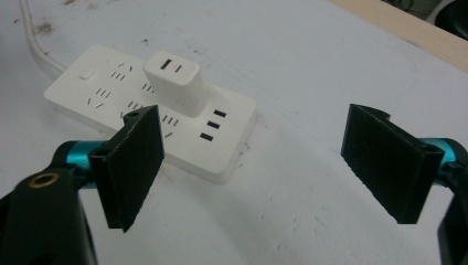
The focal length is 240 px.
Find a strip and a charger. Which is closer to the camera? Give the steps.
Strip: pixel (167, 114), depth ≈ 23.6 cm
Charger: pixel (176, 83), depth ≈ 19.4 cm
Comparison: 19.4 < 23.6
Closer: charger
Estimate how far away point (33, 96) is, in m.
0.289
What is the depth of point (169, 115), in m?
0.235
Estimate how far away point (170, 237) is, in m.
0.209
